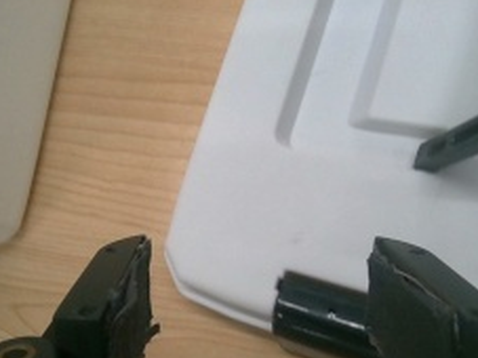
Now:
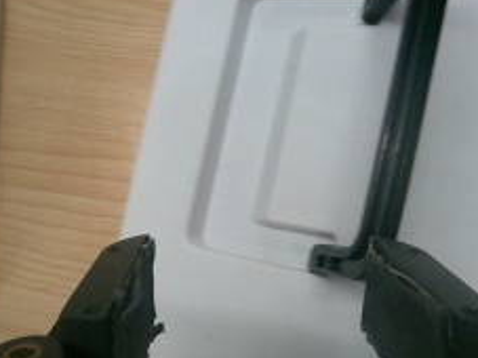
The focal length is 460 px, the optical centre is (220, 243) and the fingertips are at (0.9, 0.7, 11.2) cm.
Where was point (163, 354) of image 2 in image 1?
[236, 262]
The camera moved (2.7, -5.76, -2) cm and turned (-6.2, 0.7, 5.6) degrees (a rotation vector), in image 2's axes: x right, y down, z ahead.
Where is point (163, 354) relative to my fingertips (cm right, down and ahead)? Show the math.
Same point in image 1: (236, 262)
Lens distortion: small
Without the rotation = (236, 262) rotated by (6.2, -0.7, -5.6) degrees = (230, 211)
Disparity in y = 211 - 354 = -143 px
Pixels from centre = 211 - 243 = -32 px
Depth = (focal length * move down - pixels from centre * move ahead) / disparity = (460 * (-5.76) - (-32) * (-2)) / (-143) = (-2649.6 - 64) / (-143) = -2713.6 / (-143) = 19.0 cm
Right of the camera = (x - centre x) * depth / focal length = (163 - 220) * 19.0 / 460 = -2.4 cm
Down from the camera = (y - centre y) * depth / focal length = (354 - 243) * 19.0 / 460 = 4.6 cm
Offset = (right, down, depth) - fingertips = (-2.4, 4.6, 19.0) - (0.9, 0.7, 11.2) = (-3.3, 3.9, 7.8) cm
Is that point where the fingertips would close? no
